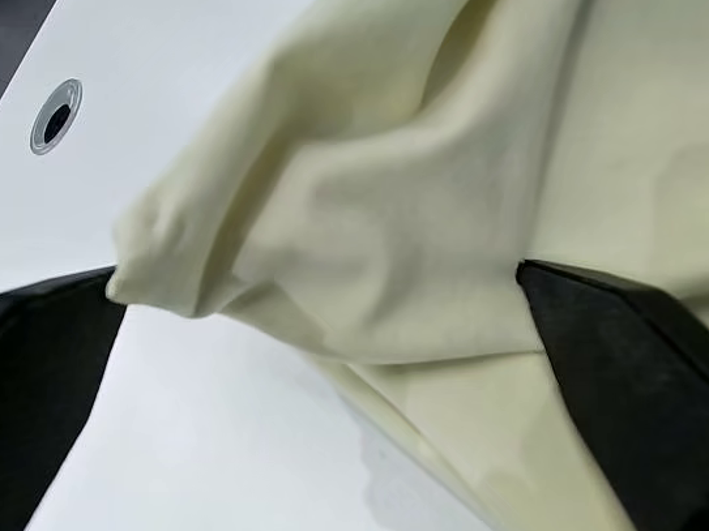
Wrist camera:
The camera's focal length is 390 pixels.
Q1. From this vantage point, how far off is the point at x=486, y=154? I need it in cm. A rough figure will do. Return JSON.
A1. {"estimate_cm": 9}

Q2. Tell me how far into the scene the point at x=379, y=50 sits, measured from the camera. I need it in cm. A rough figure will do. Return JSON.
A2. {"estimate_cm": 9}

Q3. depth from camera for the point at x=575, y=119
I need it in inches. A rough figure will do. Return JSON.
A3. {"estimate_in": 4}

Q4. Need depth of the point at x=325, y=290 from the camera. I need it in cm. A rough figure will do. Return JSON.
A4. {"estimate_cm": 9}

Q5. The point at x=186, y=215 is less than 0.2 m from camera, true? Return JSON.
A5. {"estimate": true}

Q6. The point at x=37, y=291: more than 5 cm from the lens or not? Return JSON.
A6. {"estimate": true}

